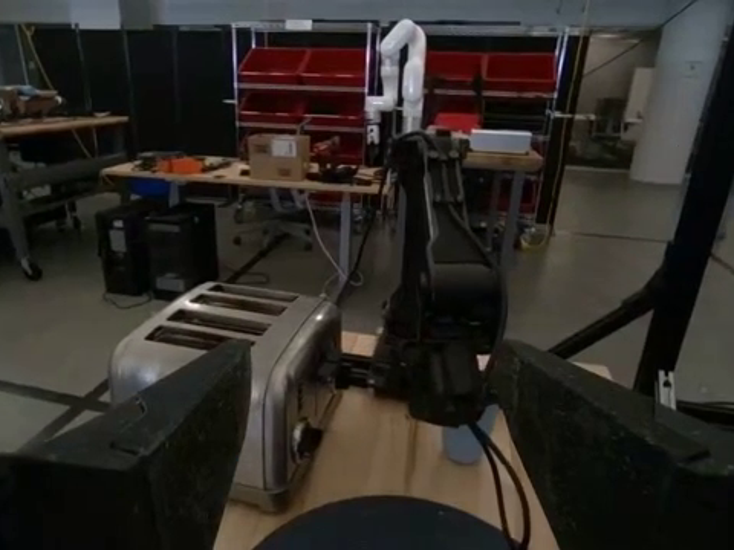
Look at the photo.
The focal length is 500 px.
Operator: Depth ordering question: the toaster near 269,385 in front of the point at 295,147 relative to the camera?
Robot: Yes.
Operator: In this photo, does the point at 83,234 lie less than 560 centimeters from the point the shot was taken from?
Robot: Yes.
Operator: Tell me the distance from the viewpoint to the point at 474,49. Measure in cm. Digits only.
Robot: 426.9
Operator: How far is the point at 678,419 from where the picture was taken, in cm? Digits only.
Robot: 7.2
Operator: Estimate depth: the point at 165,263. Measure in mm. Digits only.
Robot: 3080
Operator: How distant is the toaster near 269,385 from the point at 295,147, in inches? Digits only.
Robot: 101.1
